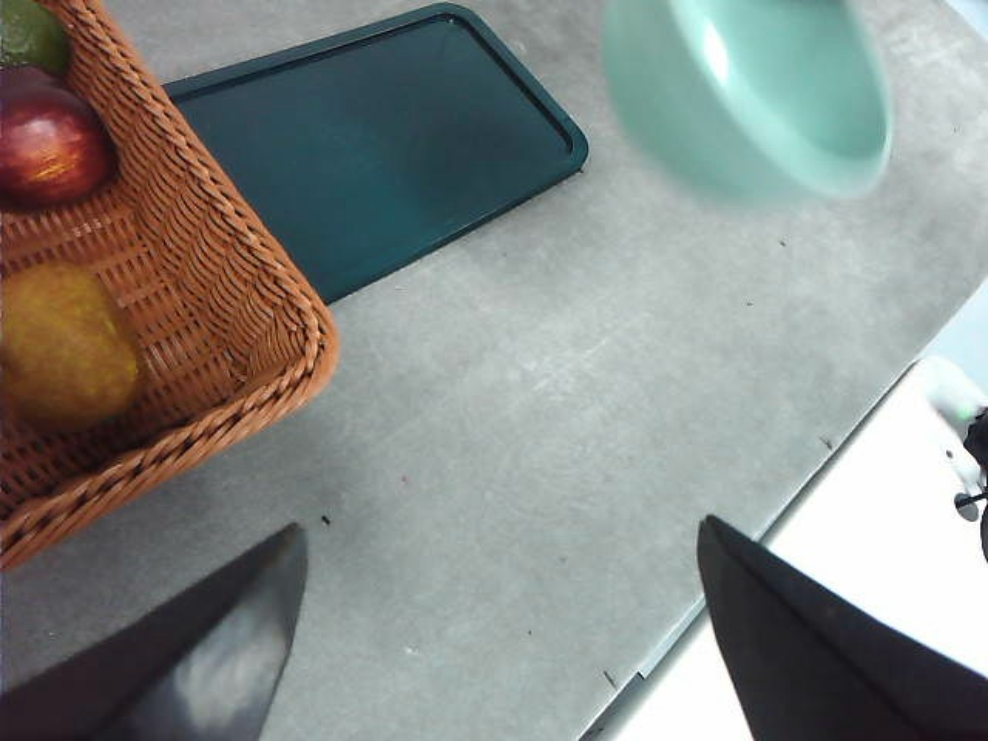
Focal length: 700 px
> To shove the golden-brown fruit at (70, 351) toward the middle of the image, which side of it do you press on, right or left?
left
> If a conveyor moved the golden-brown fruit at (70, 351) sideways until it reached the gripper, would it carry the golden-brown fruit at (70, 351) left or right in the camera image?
right
